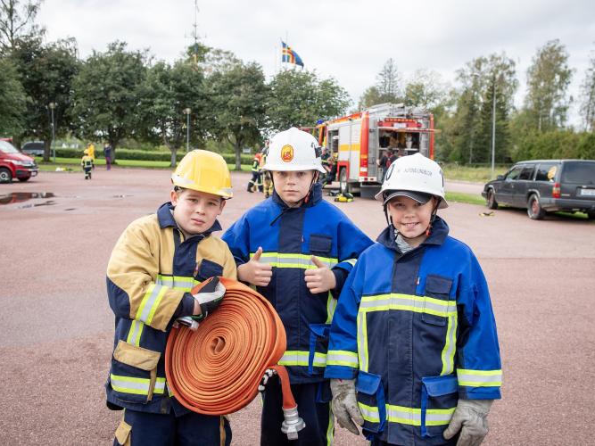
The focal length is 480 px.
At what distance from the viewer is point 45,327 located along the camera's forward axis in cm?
484

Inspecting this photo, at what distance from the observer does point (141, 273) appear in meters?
2.03

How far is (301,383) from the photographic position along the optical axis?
243 cm

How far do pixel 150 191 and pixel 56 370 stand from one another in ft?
54.6

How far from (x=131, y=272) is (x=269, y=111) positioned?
45.7 m

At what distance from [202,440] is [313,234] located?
3.74 feet

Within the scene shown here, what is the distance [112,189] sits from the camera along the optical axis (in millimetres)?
20039

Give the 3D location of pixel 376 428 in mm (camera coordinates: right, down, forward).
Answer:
(344, 891, 2072)

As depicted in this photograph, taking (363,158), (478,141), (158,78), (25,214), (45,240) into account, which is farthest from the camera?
(478,141)

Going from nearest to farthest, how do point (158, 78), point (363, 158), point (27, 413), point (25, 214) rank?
1. point (27, 413)
2. point (25, 214)
3. point (363, 158)
4. point (158, 78)

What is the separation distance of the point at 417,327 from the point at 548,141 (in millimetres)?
48301

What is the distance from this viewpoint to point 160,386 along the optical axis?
82.6 inches

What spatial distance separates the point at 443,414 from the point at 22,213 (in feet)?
42.3

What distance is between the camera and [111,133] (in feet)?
151

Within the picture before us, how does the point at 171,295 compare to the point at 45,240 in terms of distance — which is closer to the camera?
the point at 171,295

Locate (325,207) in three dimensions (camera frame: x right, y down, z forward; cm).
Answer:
(15, -9, 267)

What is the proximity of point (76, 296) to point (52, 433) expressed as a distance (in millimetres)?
3066

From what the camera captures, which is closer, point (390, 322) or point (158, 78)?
point (390, 322)

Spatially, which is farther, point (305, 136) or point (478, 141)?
point (478, 141)

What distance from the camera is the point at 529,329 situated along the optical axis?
515 cm

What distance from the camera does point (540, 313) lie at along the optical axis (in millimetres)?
5712

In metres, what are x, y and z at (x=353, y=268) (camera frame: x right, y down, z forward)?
(0.27, 0.22, 2.29)

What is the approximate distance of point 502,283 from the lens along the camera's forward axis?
23.1 ft
